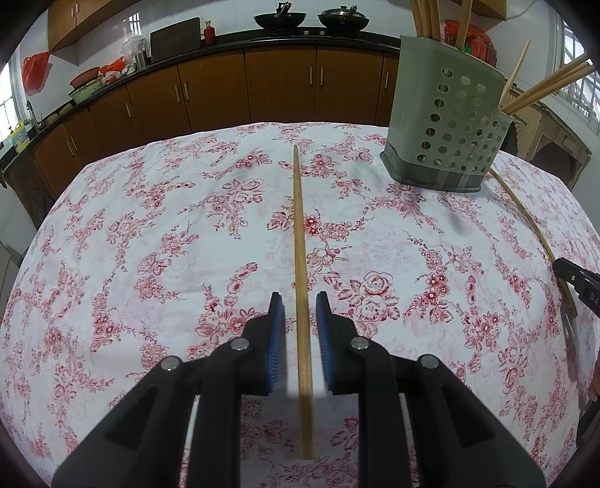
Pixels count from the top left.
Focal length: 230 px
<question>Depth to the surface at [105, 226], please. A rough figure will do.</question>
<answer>About 17 cm.</answer>
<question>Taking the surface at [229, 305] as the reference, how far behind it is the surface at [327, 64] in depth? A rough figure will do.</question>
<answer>About 82 cm.</answer>
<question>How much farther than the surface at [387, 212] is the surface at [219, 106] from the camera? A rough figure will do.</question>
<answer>About 92 cm.</answer>
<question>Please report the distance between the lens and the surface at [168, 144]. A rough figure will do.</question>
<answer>About 27 cm.</answer>
